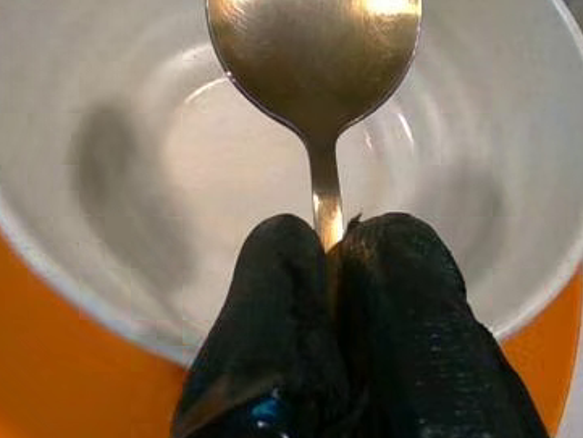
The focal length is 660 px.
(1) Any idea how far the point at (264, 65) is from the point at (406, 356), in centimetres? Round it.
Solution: 7 cm
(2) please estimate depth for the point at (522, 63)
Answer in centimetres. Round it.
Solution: 19 cm
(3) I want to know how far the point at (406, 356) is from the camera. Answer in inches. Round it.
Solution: 3 in
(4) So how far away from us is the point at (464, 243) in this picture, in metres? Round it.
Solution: 0.19 m
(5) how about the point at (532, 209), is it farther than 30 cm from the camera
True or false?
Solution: false
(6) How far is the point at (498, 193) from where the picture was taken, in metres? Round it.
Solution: 0.19 m
